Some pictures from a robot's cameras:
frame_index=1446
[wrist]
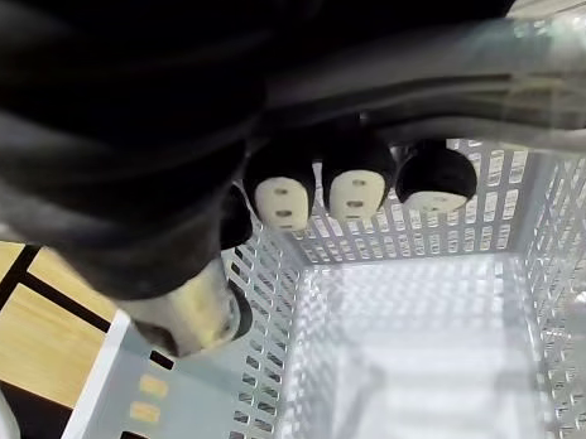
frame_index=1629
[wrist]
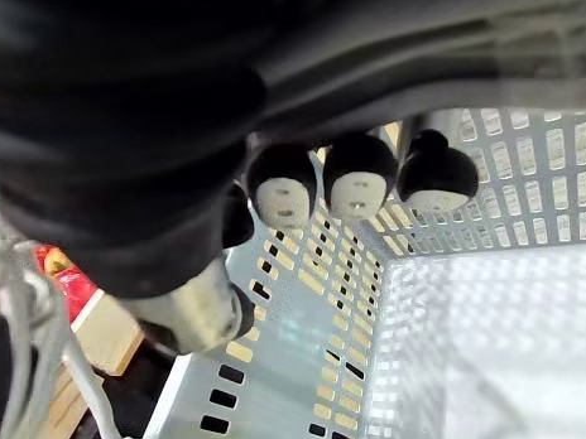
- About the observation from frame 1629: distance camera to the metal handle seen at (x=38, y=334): 10.3 cm.
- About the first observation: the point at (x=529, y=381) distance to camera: 30.0 cm.
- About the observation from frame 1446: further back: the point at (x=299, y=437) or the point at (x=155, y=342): The point at (x=299, y=437).
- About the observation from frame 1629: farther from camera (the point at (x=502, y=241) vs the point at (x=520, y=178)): The point at (x=502, y=241).
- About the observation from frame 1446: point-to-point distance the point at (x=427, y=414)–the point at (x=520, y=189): 19.3 cm.
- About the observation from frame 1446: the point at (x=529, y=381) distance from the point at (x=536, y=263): 9.7 cm.
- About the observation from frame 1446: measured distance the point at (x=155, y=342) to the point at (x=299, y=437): 29.6 cm.
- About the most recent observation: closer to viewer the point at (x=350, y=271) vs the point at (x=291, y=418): The point at (x=291, y=418).
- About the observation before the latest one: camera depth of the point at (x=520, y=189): 27.6 cm.
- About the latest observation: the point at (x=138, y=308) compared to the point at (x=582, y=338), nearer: The point at (x=138, y=308).
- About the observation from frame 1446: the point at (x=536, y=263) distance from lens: 28.4 cm.
